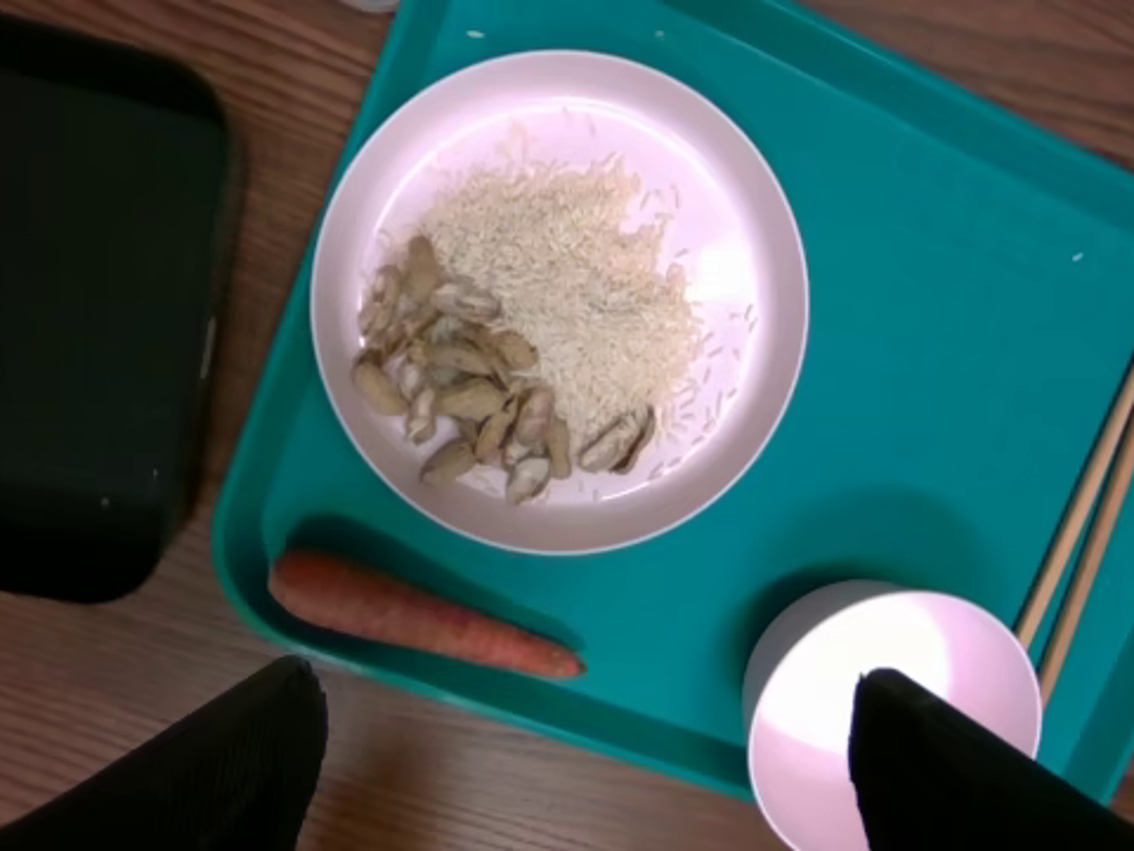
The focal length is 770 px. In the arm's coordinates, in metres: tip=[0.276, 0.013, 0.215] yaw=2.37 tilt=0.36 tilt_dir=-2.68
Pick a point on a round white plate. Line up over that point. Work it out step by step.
Round white plate: pixel (570, 107)
Going straight down, the gripper lands at: (522, 451)
Error right in the image ≈ 0.018 m
Error up in the image ≈ 0.131 m
Image right, in the arm's axes = (cos(yaw), sin(yaw)) = (cos(2.37), sin(2.37)) = (-0.717, 0.697)
Image up, in the arm's axes = (-sin(yaw), cos(yaw)) = (-0.697, -0.717)
Move = error right × image right + error up × image up = 0.018 × (-0.717, 0.697) + 0.131 × (-0.697, -0.717) = (-0.104, -0.081) m
Goal = tip + move = (0.276, 0.013) + (-0.104, -0.081) = (0.172, -0.068) m
Distance to move = √((-0.104)² + (-0.081)²) = 0.132 m
Lined up to begin with (within 0.02 m)? 0.132 ≥ 0.02, so no
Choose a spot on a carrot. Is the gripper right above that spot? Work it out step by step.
Carrot: pixel (339, 594)
Going straight down, the gripper lands at: (522, 451)
Error right in the image ≈ -0.069 m
Error up in the image ≈ -0.051 m
Image right, in the arm's axes = (cos(yaw), sin(yaw)) = (cos(2.37), sin(2.37)) = (-0.717, 0.697)
Image up, in the arm's axes = (-sin(yaw), cos(yaw)) = (-0.697, -0.717)
Move = error right × image right + error up × image up = -0.069 × (-0.717, 0.697) + (-0.051) × (-0.697, -0.717) = (0.085, -0.012) m
Goal = tip + move = (0.276, 0.013) + (0.085, -0.012) = (0.361, 0.001) m
Distance to move = √(0.085² + (-0.012)²) = 0.086 m
Lined up (within 0.02 m)? 0.086 ≥ 0.02, so no
